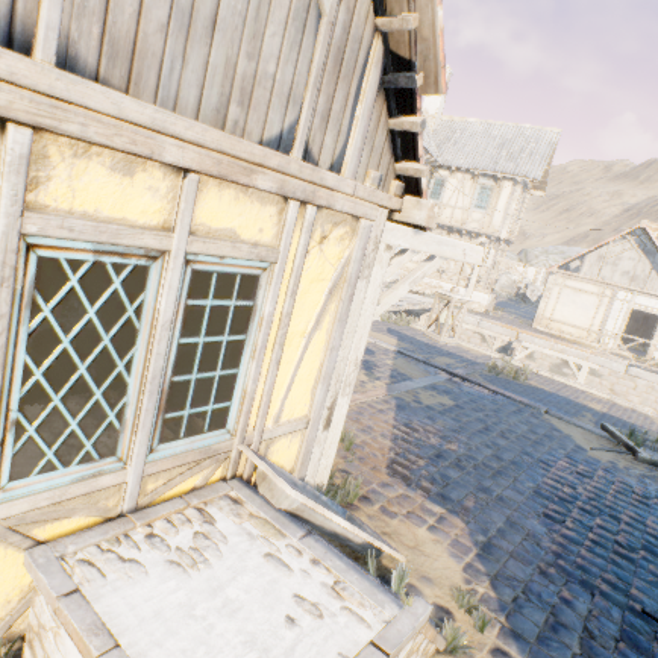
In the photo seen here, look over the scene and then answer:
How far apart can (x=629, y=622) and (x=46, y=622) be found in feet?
15.7

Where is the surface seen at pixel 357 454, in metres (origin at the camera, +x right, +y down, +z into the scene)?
(0.34, 1.60, 6.35)

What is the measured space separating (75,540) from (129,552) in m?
0.30

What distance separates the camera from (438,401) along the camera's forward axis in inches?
371

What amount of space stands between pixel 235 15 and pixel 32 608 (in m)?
3.31

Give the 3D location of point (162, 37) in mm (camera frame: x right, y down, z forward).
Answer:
(-802, -1406, 2248)

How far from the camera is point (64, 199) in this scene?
2121 mm

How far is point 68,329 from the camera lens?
2343mm

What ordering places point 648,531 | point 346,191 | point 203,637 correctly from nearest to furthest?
1. point 203,637
2. point 346,191
3. point 648,531

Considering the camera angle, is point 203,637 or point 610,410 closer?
point 203,637

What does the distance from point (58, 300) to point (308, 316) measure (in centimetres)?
197

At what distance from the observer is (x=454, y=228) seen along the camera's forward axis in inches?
1038

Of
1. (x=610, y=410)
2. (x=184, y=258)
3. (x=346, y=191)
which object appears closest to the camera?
(x=184, y=258)

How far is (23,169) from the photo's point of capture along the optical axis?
6.29ft

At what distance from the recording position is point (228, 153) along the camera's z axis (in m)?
2.71

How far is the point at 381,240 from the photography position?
4.31 metres

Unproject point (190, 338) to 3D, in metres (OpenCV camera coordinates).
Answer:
(-0.87, 0.06, 2.98)

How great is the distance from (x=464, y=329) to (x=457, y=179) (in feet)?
27.4

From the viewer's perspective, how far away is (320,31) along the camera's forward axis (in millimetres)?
2986

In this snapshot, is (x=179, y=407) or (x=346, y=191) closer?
(x=179, y=407)

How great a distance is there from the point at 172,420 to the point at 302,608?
4.37 feet

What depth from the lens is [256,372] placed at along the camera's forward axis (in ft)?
11.6
